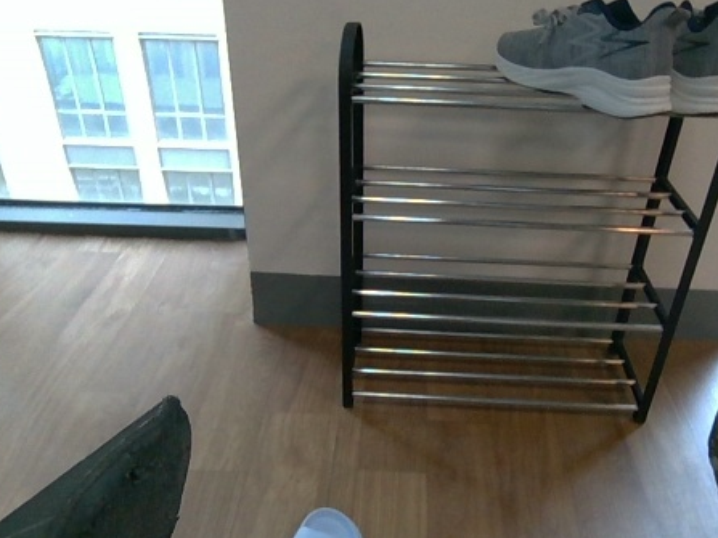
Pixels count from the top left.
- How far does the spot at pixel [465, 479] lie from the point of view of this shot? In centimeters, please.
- 84.0 cm.
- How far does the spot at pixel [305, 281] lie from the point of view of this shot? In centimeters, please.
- 111.5 cm.
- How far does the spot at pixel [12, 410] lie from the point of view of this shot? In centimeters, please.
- 97.6 cm.
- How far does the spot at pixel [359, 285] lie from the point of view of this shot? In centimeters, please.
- 109.0 cm.
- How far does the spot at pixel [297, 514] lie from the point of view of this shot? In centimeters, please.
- 80.1 cm.
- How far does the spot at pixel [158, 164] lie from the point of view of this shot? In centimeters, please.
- 160.5 cm.
